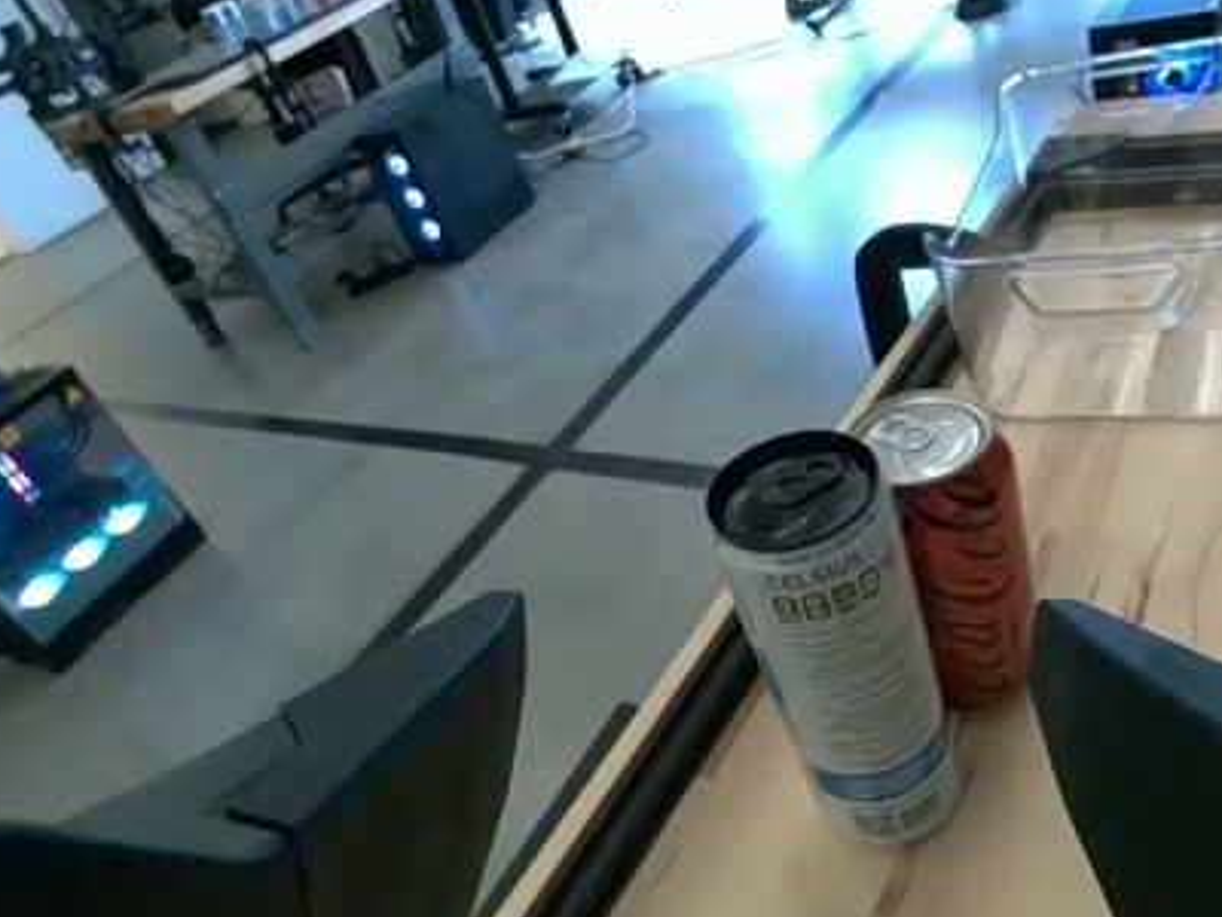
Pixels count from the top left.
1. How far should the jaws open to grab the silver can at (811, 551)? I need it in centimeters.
~5.3 cm.
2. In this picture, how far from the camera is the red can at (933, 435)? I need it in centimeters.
~35.4 cm.
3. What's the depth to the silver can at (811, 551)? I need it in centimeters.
~28.0 cm.
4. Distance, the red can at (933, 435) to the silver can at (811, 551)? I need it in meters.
~0.097 m.
